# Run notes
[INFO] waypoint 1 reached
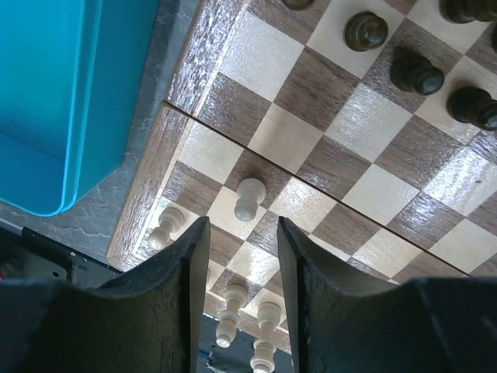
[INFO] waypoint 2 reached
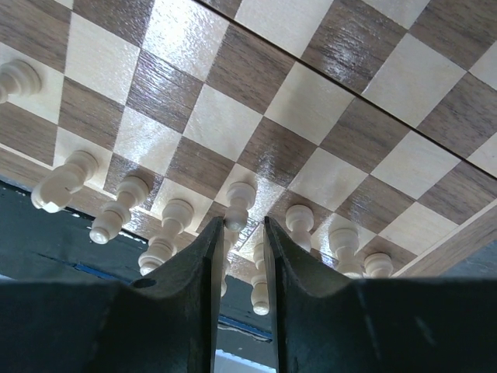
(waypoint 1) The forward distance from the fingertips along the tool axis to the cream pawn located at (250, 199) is 2 centimetres.
